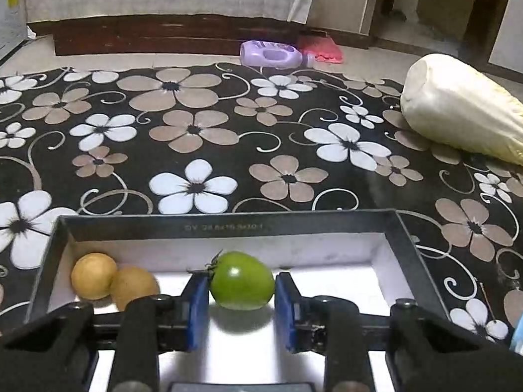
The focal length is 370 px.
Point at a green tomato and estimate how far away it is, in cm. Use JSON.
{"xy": [241, 285], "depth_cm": 15.5}
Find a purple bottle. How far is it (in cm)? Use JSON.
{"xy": [255, 51], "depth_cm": 147.5}
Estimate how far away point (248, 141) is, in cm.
30.0
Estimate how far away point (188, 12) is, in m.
1.455
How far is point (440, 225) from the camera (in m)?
0.246
